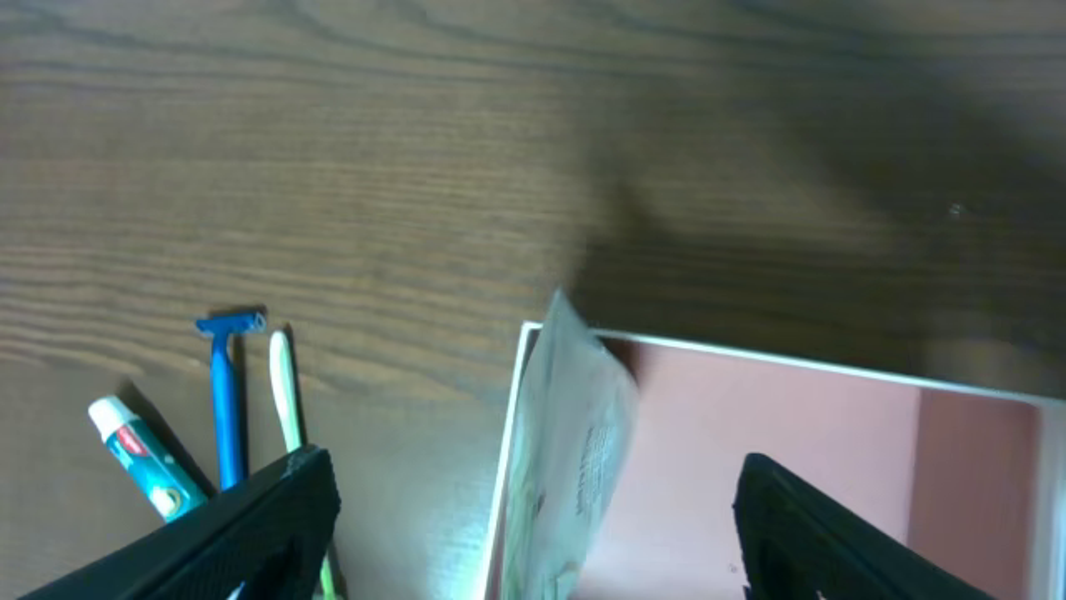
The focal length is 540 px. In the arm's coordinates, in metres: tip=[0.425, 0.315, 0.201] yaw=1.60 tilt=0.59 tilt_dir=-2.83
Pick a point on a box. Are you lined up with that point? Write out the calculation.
Box: at (930, 452)
Going straight down, the gripper lands at: (598, 411)
Gap right in the image ≈ 0.157 m
Gap up in the image ≈ -0.016 m
Image right, in the arm's axes = (cos(yaw), sin(yaw)) = (cos(1.60), sin(1.60)) = (-0.029, 1.000)
Image up, in the arm's axes = (-sin(yaw), cos(yaw)) = (-1.000, -0.029)
Move = gap right * image right + gap up * image up = 0.157 * (-0.029, 1.000) + (-0.016) * (-1.000, -0.029) = (0.011, 0.157) m
Goal = tip + move = (0.425, 0.315) + (0.011, 0.157) = (0.436, 0.472) m
Distance to move = sqrt(0.011^2 + 0.157^2) = 0.157 m
Lined up (within 0.02 m)? 0.157 >= 0.02, so no
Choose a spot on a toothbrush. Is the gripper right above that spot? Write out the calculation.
Toothbrush: at (283, 374)
Going straight down, the gripper lands at: (598, 411)
Gap right in the image ≈ -0.184 m
Gap up in the image ≈ 0.018 m
Image right, in the arm's axes = (cos(yaw), sin(yaw)) = (cos(1.60), sin(1.60)) = (-0.029, 1.000)
Image up, in the arm's axes = (-sin(yaw), cos(yaw)) = (-1.000, -0.029)
Move = gap right * image right + gap up * image up = -0.184 * (-0.029, 1.000) + 0.018 * (-1.000, -0.029) = (-0.013, -0.185) m
Goal = tip + move = (0.425, 0.315) + (-0.013, -0.185) = (0.412, 0.130) m
Distance to move = sqrt((-0.013)^2 + (-0.185)^2) = 0.185 m
Lined up (within 0.02 m)? 0.185 >= 0.02, so no
